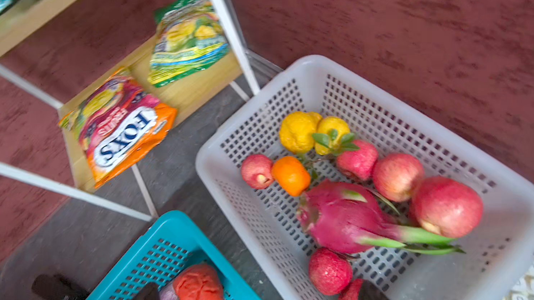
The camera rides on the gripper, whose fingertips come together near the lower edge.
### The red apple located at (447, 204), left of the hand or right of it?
Right!

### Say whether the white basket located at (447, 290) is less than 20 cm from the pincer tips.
no

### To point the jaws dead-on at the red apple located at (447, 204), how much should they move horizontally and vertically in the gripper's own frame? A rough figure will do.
It's 20 cm to the right and 6 cm down in the gripper's frame.

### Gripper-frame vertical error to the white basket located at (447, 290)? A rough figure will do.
You'd move 14 cm down.

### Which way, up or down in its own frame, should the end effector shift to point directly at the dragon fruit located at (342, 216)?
It's down in the gripper's frame.

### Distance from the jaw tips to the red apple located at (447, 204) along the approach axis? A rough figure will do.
Something like 14 cm.

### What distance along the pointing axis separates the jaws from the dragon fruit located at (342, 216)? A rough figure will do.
Estimated 17 cm.

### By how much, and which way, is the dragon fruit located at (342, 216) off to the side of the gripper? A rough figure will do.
Just about 11 cm to the right.

